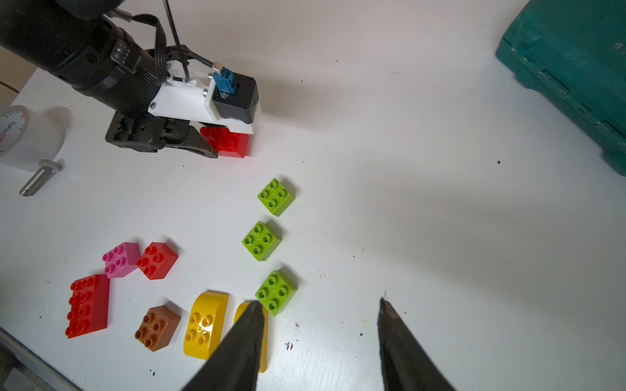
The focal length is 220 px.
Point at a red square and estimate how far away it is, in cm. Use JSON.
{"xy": [157, 259], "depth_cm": 27.3}
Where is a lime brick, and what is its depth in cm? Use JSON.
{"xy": [275, 196], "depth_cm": 27.3}
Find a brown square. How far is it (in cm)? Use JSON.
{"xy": [159, 323], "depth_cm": 24.9}
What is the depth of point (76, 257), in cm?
31.5
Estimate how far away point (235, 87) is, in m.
0.210
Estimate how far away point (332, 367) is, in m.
0.225
